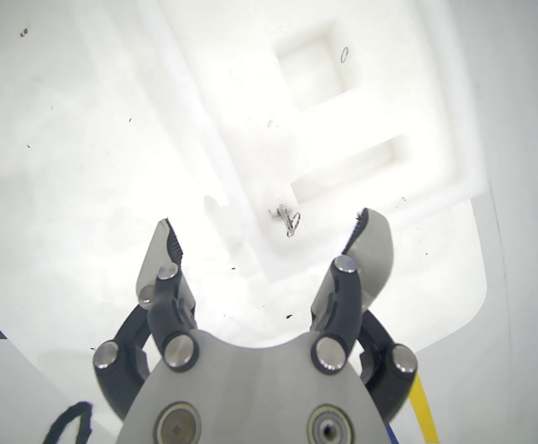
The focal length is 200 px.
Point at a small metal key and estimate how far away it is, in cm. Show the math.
Position in the image: (287, 218)
Endpoints: (278, 206), (296, 228)
Size in pixels = √((296 - 278)² + (228 - 206)²) = 28 px
Actual size ≈ 2.5 cm
Distance from the camera = focal length · actual size / size in pixels = 200 · 2.5 / 28 = 17.9 cm
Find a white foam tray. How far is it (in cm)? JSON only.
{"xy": [420, 83], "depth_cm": 14.4}
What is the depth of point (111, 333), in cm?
23.4
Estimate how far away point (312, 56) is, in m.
0.141
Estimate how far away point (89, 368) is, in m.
0.248
